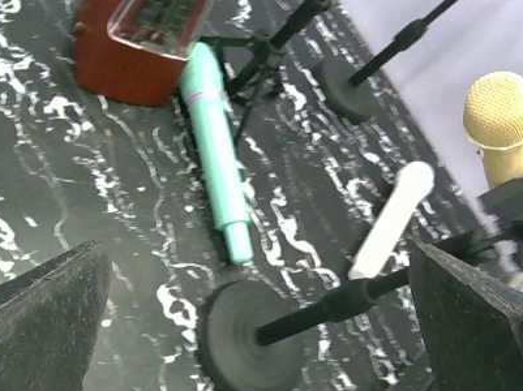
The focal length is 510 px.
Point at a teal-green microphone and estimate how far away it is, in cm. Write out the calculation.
Pixel: (201, 84)
Endpoints: (199, 157), (235, 150)
Apparent size = sqrt((235 - 199)**2 + (157 - 150)**2) = 37 px
Real size ~ 3.6 cm
Depth = focal length * real size / apparent size = 510 * 3.6 / 37 = 49.6 cm
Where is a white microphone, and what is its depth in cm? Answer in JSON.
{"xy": [415, 180], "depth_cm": 68.0}
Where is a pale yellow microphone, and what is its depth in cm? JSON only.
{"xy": [502, 108], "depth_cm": 32.0}
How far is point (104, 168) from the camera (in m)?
0.446
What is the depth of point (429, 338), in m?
0.132
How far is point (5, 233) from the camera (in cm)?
37.0
